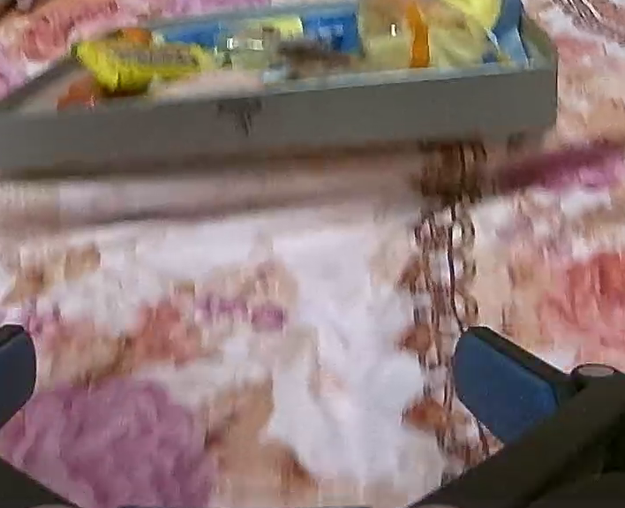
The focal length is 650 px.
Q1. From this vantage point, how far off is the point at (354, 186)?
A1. 40 cm

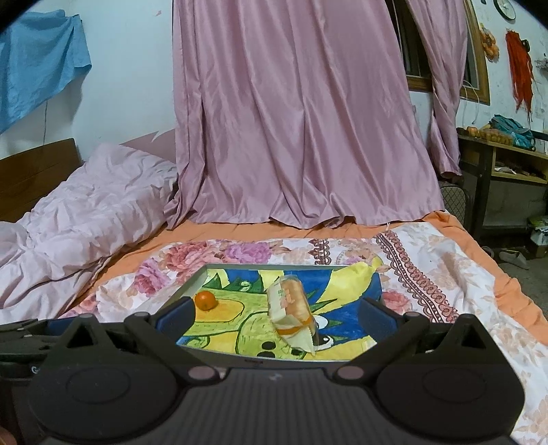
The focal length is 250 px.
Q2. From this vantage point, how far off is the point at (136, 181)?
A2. 105 cm

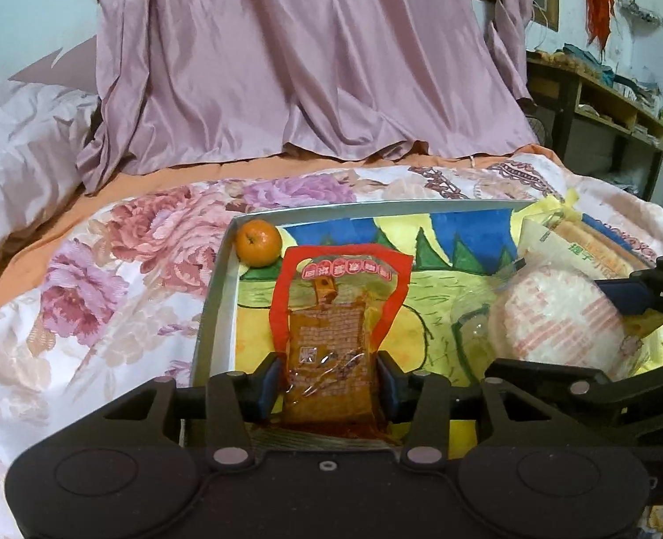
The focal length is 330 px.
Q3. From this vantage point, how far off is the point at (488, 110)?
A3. 74 cm

